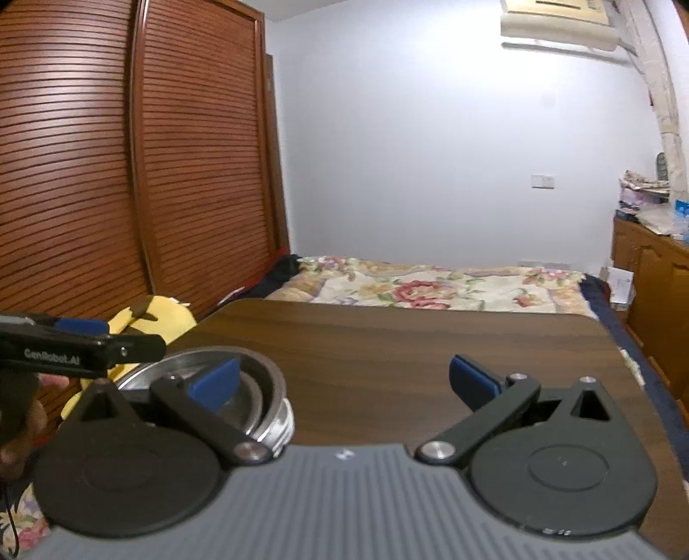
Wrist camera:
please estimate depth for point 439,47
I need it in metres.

Roughly 1.647 metres from the viewpoint.

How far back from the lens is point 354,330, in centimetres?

Its depth is about 46.1 centimetres.

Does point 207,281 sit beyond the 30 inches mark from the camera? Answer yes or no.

yes

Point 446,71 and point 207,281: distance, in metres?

Around 1.915 metres.

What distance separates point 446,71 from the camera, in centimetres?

About 169.9 centimetres from the camera.

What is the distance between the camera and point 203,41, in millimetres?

It's 868 millimetres away.

